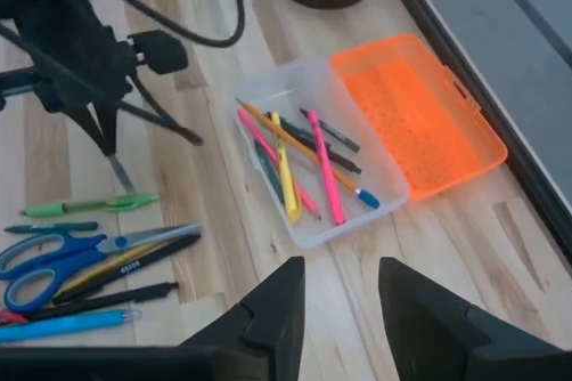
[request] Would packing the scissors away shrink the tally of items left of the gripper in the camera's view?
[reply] yes
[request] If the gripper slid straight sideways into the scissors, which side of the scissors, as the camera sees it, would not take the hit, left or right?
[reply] left
